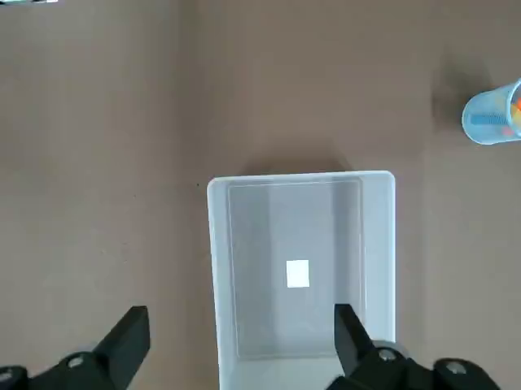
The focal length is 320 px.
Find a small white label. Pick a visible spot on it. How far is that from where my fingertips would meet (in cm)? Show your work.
Where the fingertips would meet: at (244, 306), depth ~ 15.6 cm
Small white label: at (297, 268), depth ~ 51.0 cm
Ahead = object depth - fingertip depth = 51.0 - 15.6 = 35.4 cm
Right of the fingertips ~ 6.7 cm
Down from the fingertips ~ 6.2 cm
Distance = sqrt(ahead**2 + right**2 + down**2) = sqrt(35.4**2 + 6.7**2 + 6.2**2) = 36.6 cm
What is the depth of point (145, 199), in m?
0.504
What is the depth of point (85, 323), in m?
0.522
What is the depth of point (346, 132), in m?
0.493
